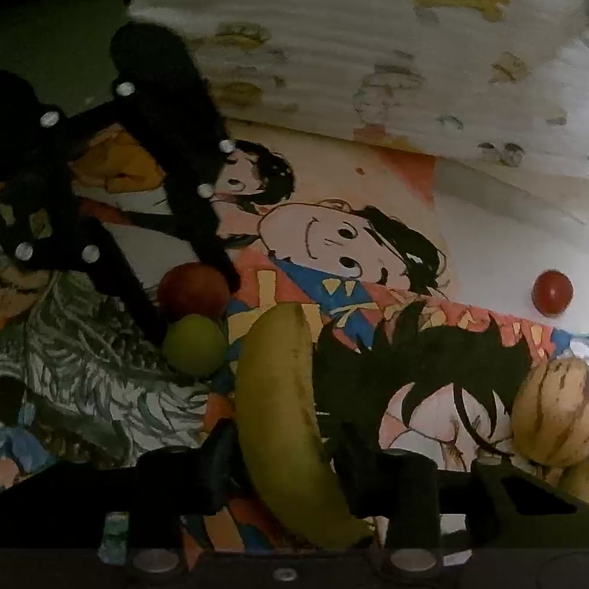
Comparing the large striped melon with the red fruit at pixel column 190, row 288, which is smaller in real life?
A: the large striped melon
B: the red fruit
B
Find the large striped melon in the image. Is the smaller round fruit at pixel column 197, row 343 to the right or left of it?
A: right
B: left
B
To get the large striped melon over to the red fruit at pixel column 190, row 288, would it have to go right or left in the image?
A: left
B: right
A
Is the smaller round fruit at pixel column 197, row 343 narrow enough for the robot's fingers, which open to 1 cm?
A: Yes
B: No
B
